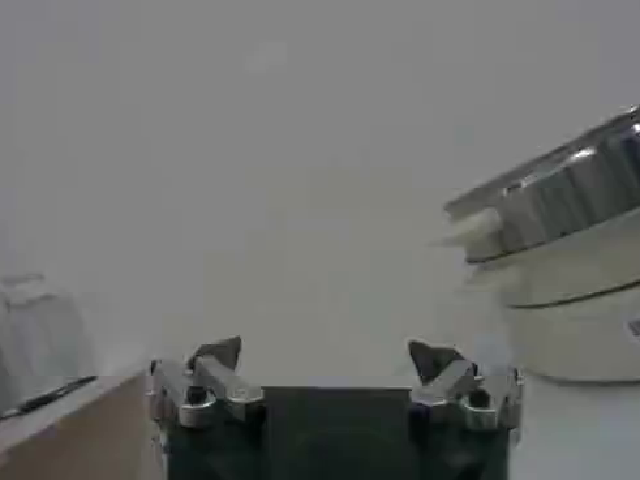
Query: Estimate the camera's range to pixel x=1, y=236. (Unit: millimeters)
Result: 668 mm
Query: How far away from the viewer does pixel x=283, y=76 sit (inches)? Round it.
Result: 27 in
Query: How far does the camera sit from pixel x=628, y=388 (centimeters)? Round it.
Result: 40 cm
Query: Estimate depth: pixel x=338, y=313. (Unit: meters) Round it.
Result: 0.71 m
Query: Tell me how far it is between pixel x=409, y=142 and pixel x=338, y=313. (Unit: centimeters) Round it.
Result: 31 cm
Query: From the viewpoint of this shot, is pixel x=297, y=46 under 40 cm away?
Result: no
